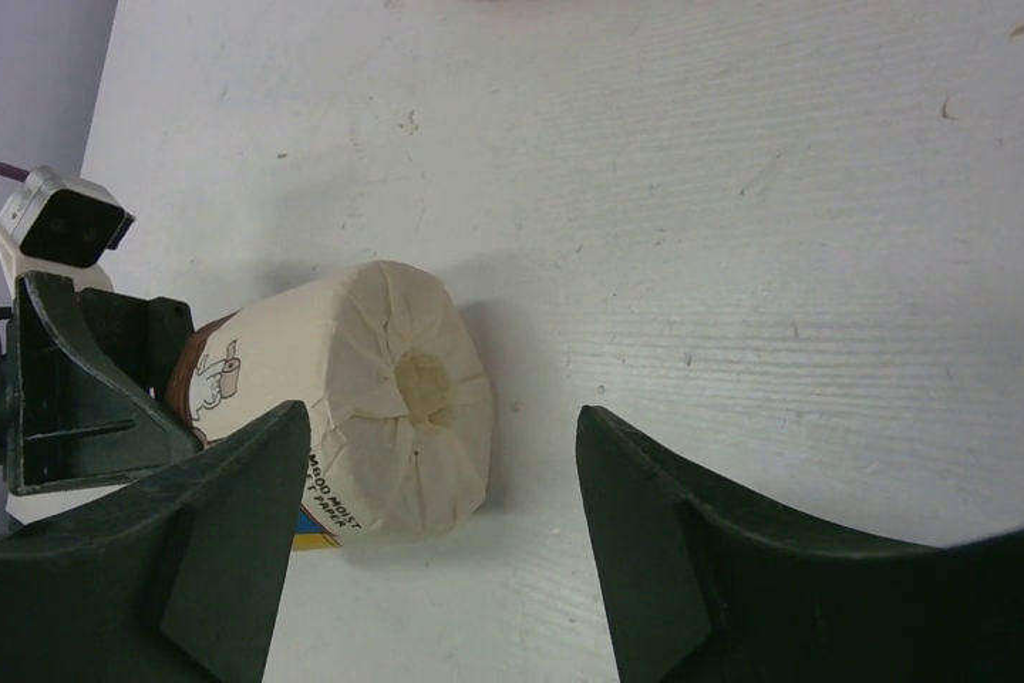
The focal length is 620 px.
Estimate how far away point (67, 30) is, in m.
0.721
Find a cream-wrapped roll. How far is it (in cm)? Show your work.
Location: (354, 345)
Endpoints: (292, 291), (386, 535)
Size in the image = √((386 - 292)² + (535 - 291)²) = 261 px
Physical size ≈ 10.2 cm
Depth = focal length × physical size / size in the image = 620 × 10.2 / 261 = 24.2 cm
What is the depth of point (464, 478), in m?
0.260
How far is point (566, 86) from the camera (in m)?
0.301
